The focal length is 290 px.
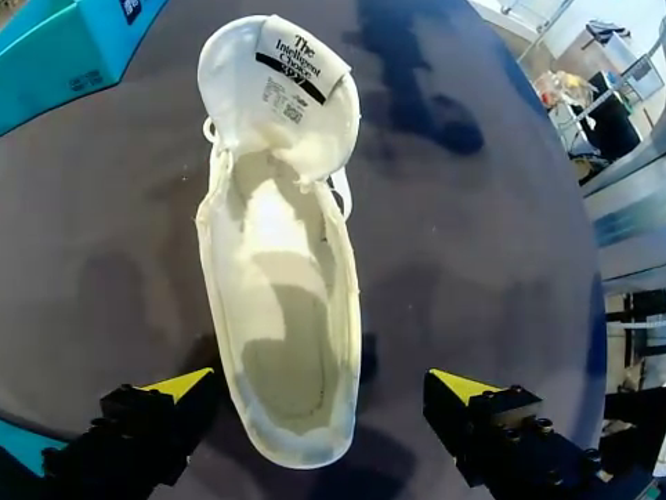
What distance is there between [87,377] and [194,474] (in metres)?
0.127

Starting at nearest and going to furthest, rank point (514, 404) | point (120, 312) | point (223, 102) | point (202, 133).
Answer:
1. point (514, 404)
2. point (223, 102)
3. point (120, 312)
4. point (202, 133)

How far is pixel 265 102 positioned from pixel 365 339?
18.1 centimetres

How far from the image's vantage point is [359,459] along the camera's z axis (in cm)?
19.7

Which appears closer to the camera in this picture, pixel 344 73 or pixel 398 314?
pixel 344 73

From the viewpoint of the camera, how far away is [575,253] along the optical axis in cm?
29.4

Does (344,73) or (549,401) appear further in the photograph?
(549,401)

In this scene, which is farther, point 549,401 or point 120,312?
point 549,401

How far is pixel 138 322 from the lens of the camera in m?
0.195

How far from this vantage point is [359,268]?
0.237 meters

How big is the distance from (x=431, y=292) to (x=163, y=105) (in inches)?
12.91

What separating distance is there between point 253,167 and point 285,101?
0.388 feet

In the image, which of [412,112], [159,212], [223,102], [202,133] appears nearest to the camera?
[223,102]

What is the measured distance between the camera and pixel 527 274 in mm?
268

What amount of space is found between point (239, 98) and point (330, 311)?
0.532 feet

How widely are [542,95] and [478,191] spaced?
7.344 ft

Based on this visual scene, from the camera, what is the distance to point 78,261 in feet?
0.636

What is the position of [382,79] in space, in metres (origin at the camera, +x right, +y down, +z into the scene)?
(0.059, -0.202, 0.299)

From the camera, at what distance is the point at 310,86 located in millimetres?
101

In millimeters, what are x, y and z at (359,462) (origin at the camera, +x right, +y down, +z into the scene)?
(24, 176, 196)

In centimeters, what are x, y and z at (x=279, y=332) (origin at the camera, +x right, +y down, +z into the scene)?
(-4.0, 6.2, 21.1)

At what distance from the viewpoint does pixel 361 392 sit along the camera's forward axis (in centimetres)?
21.2

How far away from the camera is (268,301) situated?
215mm
